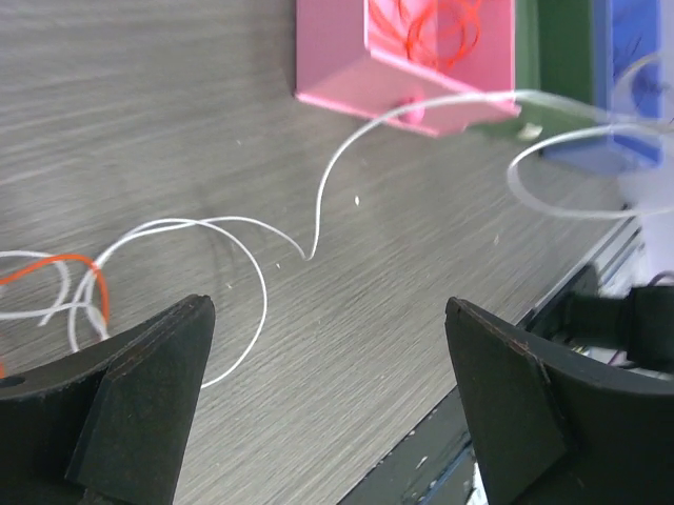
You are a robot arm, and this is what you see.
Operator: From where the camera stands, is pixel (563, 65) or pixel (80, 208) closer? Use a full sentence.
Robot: Comparing pixel (563, 65) and pixel (80, 208), the smaller distance from the camera belongs to pixel (80, 208).
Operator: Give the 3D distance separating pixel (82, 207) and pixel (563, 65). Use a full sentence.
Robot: The direct distance between pixel (82, 207) and pixel (563, 65) works out to 0.482 m.
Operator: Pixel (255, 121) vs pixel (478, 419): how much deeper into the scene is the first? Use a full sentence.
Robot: Seen from the camera, pixel (255, 121) lies further off than pixel (478, 419) by about 0.137 m.
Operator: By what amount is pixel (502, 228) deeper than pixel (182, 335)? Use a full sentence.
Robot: Pixel (502, 228) is farther from the camera than pixel (182, 335) by 0.304 m.
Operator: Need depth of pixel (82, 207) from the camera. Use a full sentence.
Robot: The scene depth at pixel (82, 207) is 0.195 m.
